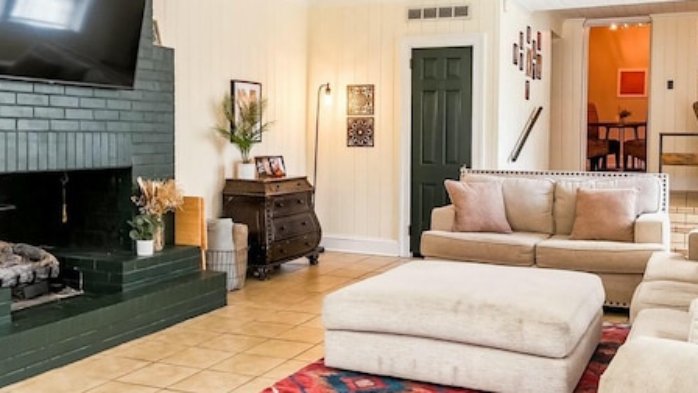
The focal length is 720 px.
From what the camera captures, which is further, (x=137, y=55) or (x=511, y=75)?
(x=511, y=75)

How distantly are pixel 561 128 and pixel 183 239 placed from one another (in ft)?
20.9

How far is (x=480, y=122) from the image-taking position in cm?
676

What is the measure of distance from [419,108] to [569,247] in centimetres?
256

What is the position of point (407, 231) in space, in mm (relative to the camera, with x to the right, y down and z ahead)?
(581, 346, 7122)

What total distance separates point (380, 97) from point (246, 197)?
195 centimetres

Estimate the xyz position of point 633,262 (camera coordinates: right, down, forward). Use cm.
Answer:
(187, 43, 467)

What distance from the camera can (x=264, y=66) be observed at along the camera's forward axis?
6635 millimetres

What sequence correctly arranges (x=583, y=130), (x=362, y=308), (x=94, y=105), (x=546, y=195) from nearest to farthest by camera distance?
(x=362, y=308) → (x=94, y=105) → (x=546, y=195) → (x=583, y=130)

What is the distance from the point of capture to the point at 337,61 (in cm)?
732

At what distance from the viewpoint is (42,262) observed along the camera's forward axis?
4.28 meters

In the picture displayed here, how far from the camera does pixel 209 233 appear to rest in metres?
5.41

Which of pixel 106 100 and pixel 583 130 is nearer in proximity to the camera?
pixel 106 100

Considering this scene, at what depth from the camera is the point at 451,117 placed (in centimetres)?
688

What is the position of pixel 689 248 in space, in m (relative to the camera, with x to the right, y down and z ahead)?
(2.07, 0.32, 4.30)

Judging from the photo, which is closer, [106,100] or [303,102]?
[106,100]

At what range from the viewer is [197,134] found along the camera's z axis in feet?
19.1

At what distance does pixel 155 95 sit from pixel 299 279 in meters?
1.95

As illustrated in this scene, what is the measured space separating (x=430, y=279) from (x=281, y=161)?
3.38m

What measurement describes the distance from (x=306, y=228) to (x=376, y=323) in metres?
3.04

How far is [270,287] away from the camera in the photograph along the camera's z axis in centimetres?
566

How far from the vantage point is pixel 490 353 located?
3.23 meters

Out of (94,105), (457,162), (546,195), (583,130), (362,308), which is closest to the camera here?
(362,308)
